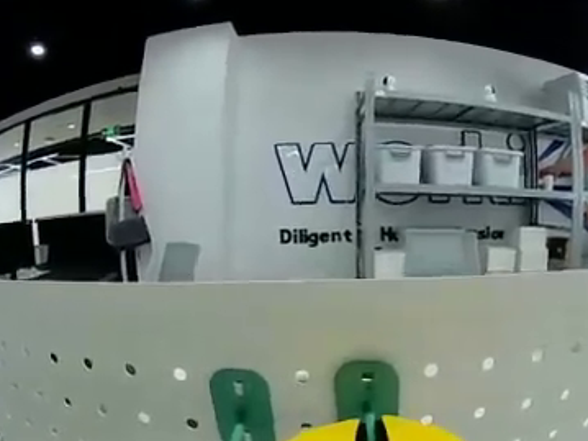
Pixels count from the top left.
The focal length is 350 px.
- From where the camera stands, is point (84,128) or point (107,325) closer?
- Point (107,325)
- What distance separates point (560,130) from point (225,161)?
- Approximately 8.6 feet
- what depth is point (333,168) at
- Approximately 8.2 feet
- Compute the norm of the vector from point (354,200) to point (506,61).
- Approximately 6.0 feet
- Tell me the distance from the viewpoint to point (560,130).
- Approximately 7.0 feet
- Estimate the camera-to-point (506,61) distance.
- Approximately 7.7 feet
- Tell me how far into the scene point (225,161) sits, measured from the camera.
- Approximately 7.9 feet
